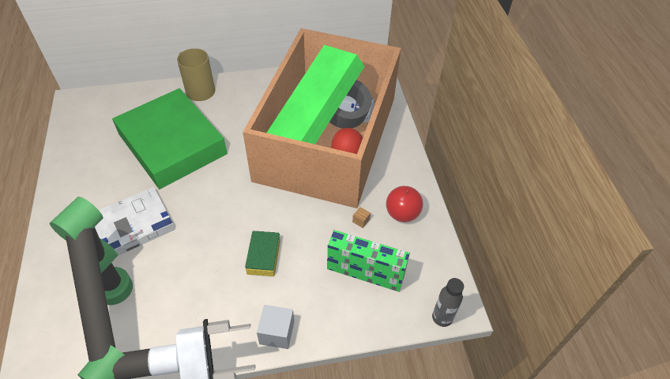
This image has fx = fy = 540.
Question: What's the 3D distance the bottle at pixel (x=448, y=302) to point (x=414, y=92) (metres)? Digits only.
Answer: 1.73

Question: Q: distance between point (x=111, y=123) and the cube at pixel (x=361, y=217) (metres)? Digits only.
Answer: 0.70

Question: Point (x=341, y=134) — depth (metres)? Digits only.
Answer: 1.26

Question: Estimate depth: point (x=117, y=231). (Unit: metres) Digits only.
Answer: 1.16

